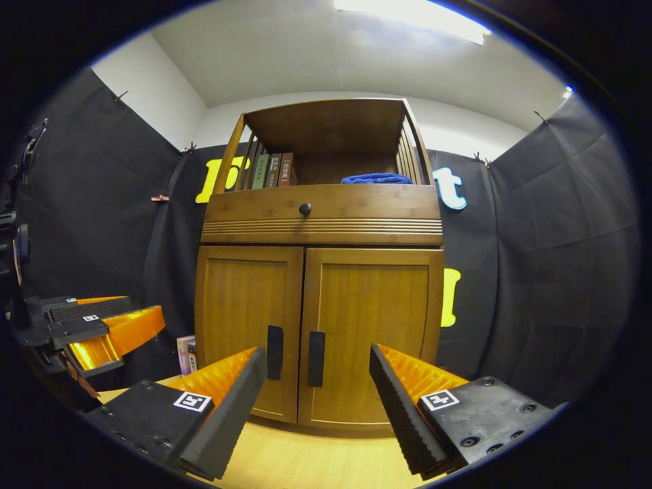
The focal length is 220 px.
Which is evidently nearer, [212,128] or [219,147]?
[219,147]

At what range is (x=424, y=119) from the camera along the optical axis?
1277 mm

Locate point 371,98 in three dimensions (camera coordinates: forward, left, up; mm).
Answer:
(552, -155, 543)

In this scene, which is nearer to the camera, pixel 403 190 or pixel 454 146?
pixel 403 190

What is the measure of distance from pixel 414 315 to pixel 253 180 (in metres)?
0.727

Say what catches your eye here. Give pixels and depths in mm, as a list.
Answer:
- shoe cabinet (318, 272): 407 mm

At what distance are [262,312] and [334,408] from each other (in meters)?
0.292

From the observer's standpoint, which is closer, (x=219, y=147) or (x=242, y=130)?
(x=242, y=130)

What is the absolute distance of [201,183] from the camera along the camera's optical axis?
1.009m

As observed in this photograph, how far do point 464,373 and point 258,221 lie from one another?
1149mm

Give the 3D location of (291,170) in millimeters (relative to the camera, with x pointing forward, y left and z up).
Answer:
(748, 126, 310)

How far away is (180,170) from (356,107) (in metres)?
1.053

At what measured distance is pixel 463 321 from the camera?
77.2 centimetres

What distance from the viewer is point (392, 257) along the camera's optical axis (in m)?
0.387

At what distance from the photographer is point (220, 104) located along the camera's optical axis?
1.692m

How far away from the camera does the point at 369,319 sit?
14.66 inches

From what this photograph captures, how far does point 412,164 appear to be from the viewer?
0.575 meters

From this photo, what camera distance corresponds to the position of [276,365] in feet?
1.142
